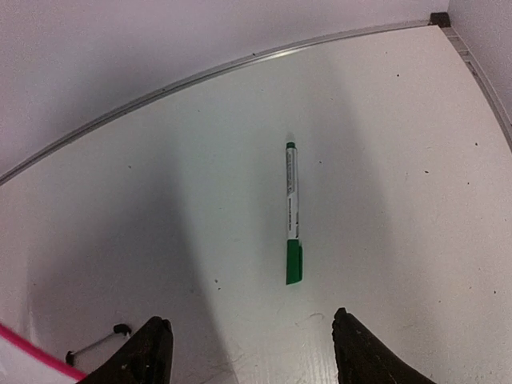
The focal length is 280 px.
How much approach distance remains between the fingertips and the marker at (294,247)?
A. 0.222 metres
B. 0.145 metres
B
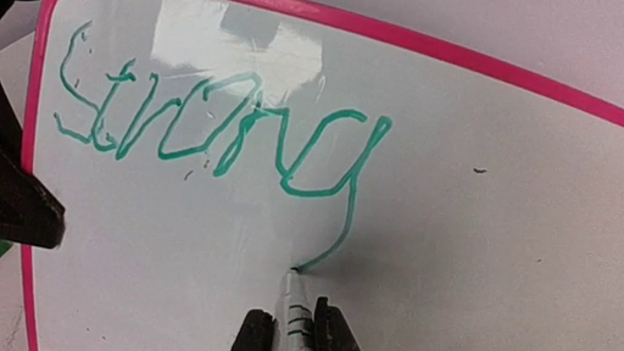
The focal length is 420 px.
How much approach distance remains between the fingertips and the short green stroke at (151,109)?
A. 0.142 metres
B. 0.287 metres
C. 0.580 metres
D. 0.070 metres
D
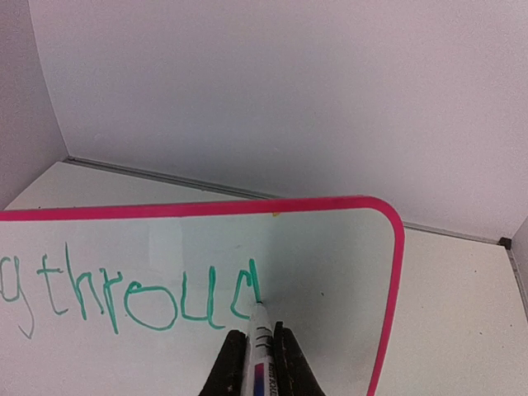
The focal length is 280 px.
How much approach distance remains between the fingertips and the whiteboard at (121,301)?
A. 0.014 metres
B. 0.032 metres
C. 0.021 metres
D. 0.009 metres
B
